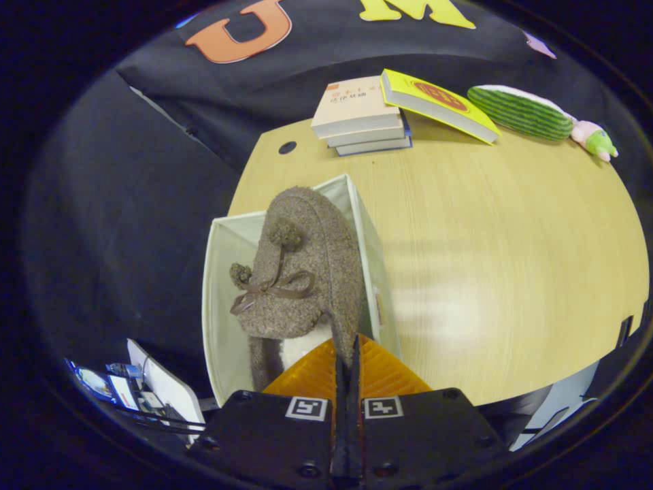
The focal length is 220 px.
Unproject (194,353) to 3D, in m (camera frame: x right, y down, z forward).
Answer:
(-0.612, 0.544, 0.762)

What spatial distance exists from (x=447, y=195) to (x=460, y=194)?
0.03 metres

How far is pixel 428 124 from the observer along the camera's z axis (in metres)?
0.44

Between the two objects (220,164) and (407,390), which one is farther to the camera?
(220,164)

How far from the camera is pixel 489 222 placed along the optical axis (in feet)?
0.97

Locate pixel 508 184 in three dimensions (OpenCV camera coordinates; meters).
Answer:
(0.338, -0.138, 0.303)

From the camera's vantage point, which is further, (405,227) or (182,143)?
(182,143)

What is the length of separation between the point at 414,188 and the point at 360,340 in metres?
0.34

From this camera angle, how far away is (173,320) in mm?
706

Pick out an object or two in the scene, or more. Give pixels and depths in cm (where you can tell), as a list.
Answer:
- yellow book (437, 102): 29.6 cm
- open white fabric storage box (220, 293): 24.7 cm
- brown fuzzy slipper (302, 272)
- green striped plush toy (526, 112)

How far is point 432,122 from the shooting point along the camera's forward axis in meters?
0.44

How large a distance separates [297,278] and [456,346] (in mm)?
260

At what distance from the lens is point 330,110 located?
1.261ft

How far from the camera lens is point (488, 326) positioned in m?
0.23

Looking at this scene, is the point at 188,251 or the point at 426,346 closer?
the point at 426,346

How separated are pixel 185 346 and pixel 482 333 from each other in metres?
1.04

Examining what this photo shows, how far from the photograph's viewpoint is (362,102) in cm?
36.7

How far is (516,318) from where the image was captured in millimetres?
216
